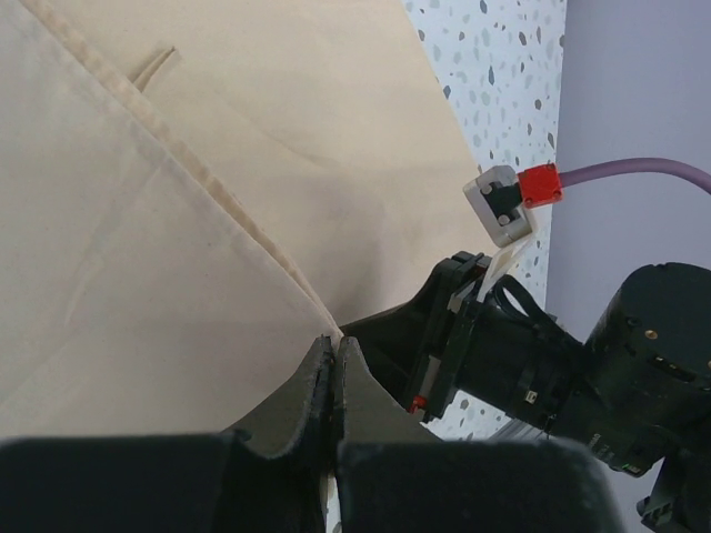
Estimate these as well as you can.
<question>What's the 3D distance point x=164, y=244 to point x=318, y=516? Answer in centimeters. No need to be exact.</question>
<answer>About 20 cm, straight-line.</answer>
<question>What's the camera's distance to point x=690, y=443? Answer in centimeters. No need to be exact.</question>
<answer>The depth is 19 cm.</answer>
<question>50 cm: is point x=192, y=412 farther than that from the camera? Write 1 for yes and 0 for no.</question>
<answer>0</answer>
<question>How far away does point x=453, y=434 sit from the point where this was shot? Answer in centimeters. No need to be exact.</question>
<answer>I'd estimate 60 cm.</answer>
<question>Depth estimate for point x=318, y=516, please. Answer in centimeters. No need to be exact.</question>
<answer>It's roughly 7 cm from the lens.</answer>
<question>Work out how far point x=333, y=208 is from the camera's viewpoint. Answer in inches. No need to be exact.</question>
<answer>I'd say 15 in.</answer>
